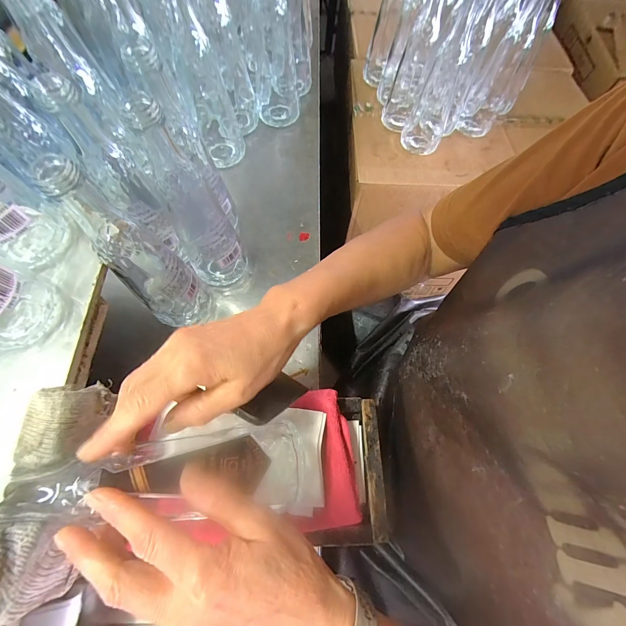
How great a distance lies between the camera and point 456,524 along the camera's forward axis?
220 mm

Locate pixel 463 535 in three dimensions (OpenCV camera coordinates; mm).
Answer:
(103, 153, 212)

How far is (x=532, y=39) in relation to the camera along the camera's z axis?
0.53m

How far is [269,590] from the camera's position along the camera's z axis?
0.17 meters

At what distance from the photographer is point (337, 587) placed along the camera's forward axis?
0.18m

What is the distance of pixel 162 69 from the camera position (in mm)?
388

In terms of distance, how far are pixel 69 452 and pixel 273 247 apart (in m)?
0.31

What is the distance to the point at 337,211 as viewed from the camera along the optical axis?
2.463ft

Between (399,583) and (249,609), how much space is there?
0.30 m

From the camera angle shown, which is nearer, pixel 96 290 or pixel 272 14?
pixel 96 290

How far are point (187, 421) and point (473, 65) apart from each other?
2.246ft

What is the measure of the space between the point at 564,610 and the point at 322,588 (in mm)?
122

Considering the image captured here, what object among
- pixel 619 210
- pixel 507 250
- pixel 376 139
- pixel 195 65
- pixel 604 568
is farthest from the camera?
pixel 376 139

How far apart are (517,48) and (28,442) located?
828mm

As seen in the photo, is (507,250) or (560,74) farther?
(560,74)

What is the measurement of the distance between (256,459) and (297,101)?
1.743 ft

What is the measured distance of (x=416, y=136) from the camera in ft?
1.90

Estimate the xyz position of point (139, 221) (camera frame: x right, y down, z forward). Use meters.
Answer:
(-0.180, -0.095, 0.320)

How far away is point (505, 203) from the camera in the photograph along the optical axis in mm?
239

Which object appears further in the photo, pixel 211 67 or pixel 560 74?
pixel 560 74

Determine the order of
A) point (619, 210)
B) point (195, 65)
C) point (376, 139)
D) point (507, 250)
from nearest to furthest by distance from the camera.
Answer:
point (619, 210) < point (507, 250) < point (195, 65) < point (376, 139)

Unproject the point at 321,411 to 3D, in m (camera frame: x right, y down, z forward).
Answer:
(0.008, 0.092, 0.286)

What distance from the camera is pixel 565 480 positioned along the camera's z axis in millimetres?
150
